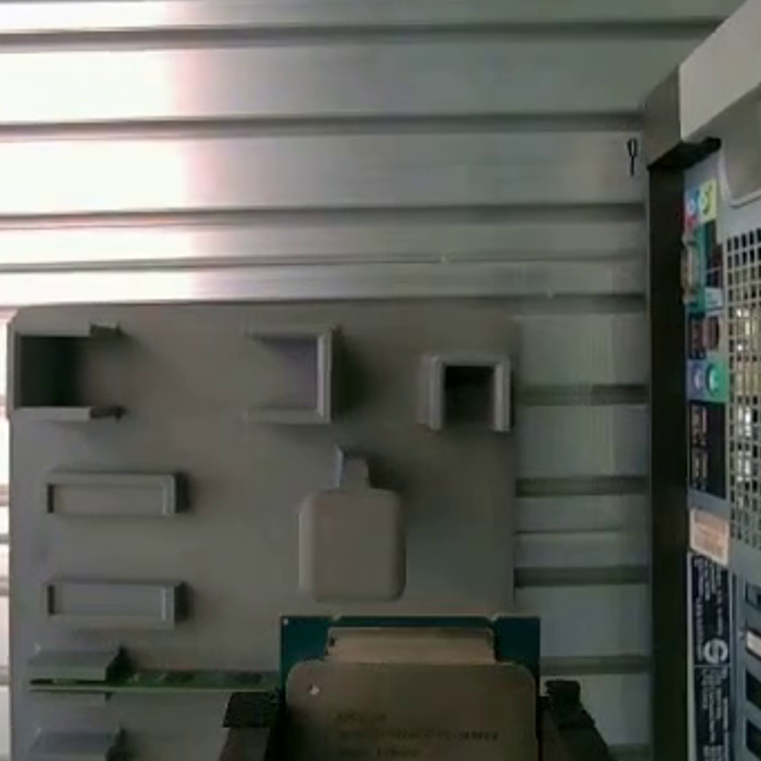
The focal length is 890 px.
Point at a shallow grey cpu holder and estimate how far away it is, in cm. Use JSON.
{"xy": [233, 469], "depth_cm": 38.2}
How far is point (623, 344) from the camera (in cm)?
38.7
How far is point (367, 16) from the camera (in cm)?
38.7
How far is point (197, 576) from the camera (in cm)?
38.2
